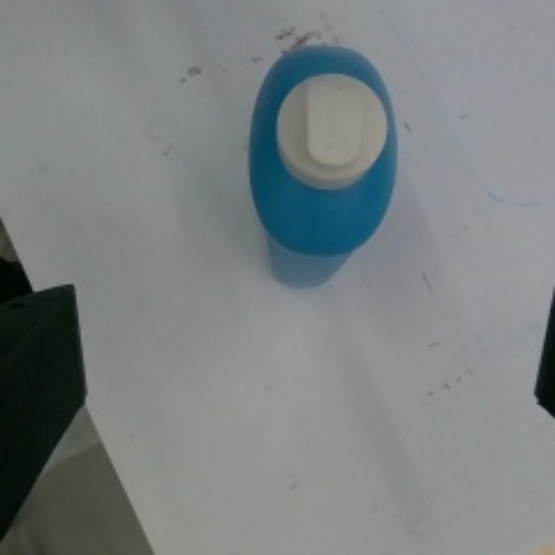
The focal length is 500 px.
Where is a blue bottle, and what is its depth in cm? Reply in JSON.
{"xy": [322, 132], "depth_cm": 14.0}
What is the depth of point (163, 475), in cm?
32.7
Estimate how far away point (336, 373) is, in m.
0.329
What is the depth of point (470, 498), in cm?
32.0
